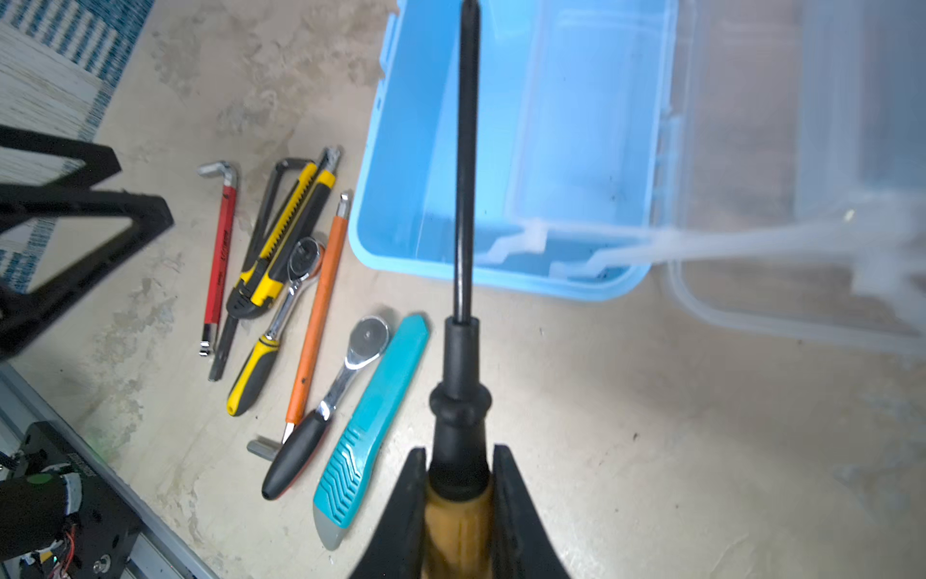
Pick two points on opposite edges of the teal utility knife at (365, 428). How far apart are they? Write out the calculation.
Real size ≈ 2.7 cm
Edges: (349, 422), (384, 436)
Size in pixels = sqrt((384 - 349)^2 + (436 - 422)^2) = 38 px
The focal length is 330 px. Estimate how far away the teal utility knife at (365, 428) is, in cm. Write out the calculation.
Depth = focal length * real size / size in pixels = 330 * 2.7 / 38 = 23.4 cm
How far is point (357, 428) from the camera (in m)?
0.228
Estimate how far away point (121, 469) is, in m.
0.310
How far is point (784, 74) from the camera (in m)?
0.197
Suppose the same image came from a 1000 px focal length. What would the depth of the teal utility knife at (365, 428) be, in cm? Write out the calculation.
Depth = focal length * real size / size in pixels = 1000 * 2.7 / 38 = 71.1 cm
